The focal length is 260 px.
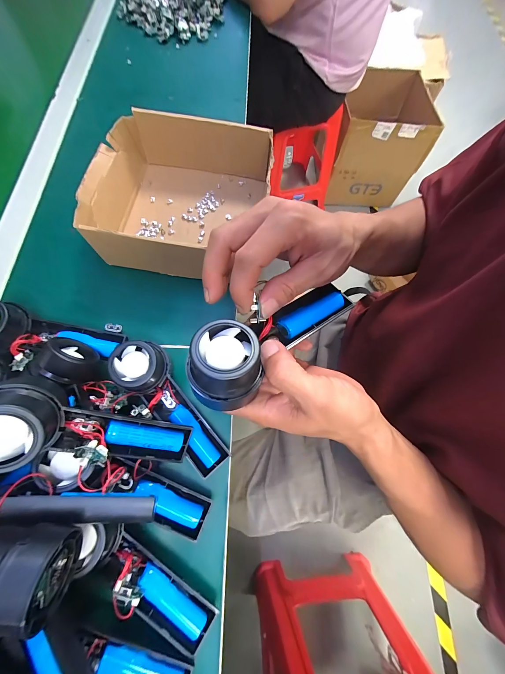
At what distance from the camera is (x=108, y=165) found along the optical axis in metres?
0.349

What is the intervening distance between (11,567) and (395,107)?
63.12 inches

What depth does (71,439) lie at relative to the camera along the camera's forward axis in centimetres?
21.6

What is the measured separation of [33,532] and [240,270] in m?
0.229

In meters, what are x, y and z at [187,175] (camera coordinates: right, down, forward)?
(-0.102, -0.253, 0.407)

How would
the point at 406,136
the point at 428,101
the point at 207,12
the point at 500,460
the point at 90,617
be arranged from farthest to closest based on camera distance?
the point at 428,101, the point at 406,136, the point at 207,12, the point at 90,617, the point at 500,460

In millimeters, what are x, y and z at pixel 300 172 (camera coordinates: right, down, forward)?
(249, -858, 1349)

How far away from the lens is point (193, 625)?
0.223 meters

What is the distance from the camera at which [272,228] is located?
175mm

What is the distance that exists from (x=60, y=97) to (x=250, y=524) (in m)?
0.824

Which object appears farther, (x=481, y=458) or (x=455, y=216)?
(x=455, y=216)

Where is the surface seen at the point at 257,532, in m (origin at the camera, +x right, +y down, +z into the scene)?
(0.009, 0.350, 0.465)

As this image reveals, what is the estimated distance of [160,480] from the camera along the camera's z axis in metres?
0.255

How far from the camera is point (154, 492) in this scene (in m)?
0.248

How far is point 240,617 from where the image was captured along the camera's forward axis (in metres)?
0.759

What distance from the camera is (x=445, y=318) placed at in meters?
0.218

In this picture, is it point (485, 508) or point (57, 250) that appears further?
point (57, 250)

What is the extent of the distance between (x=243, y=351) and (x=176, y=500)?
0.174m

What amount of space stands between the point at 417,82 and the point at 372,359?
133.3 cm

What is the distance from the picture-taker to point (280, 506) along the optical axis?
0.429 meters

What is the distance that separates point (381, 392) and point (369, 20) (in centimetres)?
90.6

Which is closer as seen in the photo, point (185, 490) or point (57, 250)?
point (185, 490)

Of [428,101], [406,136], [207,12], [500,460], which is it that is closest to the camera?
[500,460]
